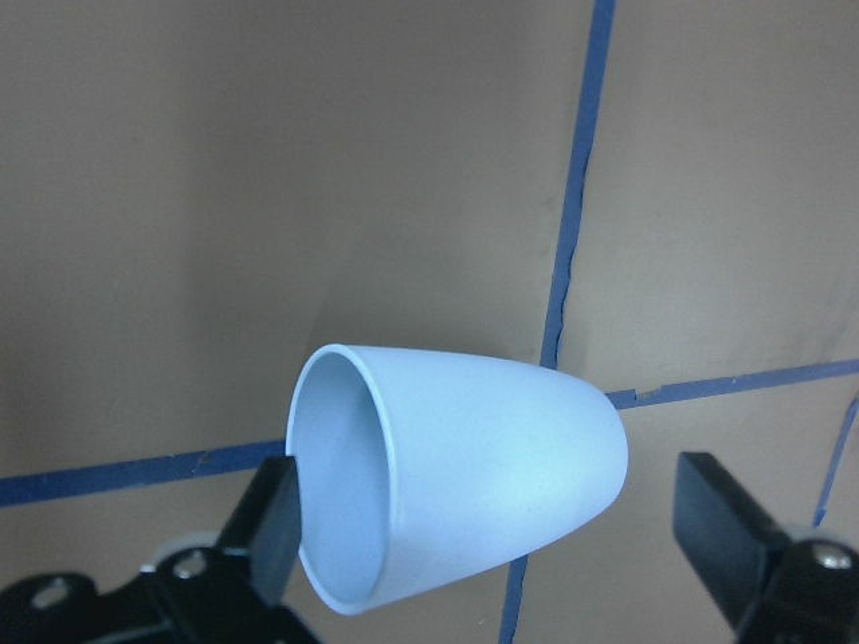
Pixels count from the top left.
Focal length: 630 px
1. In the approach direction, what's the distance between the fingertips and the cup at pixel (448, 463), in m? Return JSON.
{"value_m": 0.008}
